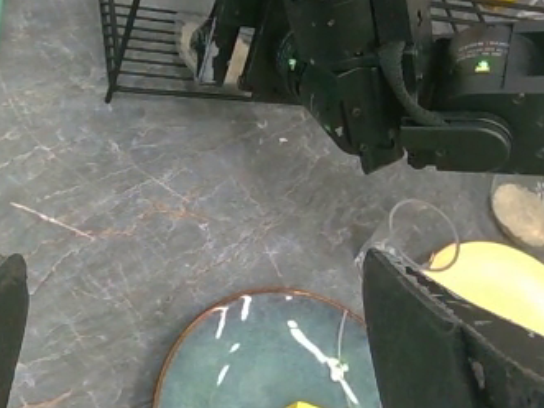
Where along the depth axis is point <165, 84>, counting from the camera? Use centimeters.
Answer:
59 centimeters
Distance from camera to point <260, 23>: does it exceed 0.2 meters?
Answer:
yes
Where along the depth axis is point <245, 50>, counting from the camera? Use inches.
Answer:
19 inches
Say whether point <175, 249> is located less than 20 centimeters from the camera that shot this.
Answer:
no
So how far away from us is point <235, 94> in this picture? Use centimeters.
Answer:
61 centimeters
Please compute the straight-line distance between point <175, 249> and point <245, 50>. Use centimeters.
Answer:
17 centimeters
